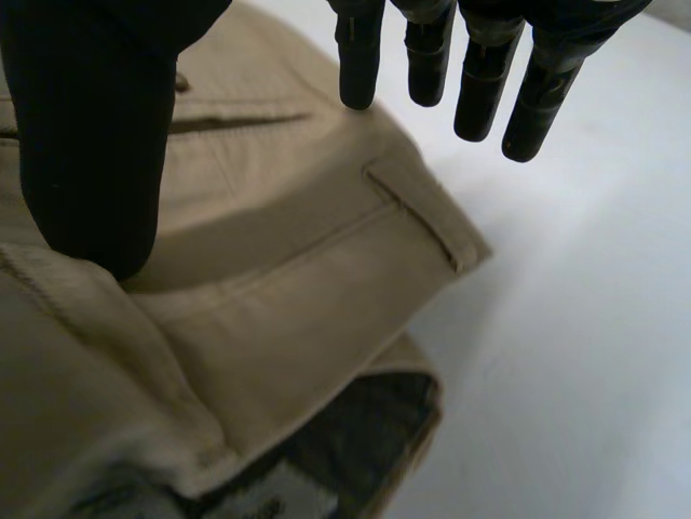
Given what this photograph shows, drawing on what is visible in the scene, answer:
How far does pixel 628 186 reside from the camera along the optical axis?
348 mm

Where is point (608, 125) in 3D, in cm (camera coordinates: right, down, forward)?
(24.8, -12.1, 39.2)

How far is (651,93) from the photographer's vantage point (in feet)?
1.389

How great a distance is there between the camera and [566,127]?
0.387 meters

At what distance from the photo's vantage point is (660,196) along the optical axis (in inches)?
13.49

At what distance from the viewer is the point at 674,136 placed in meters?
0.387

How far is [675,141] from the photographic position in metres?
0.384

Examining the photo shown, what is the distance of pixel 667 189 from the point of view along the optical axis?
1.142ft

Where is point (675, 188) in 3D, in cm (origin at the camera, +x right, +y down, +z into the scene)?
(27.7, -5.6, 34.9)

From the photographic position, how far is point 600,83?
42.8 cm

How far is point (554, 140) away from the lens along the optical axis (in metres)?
0.375
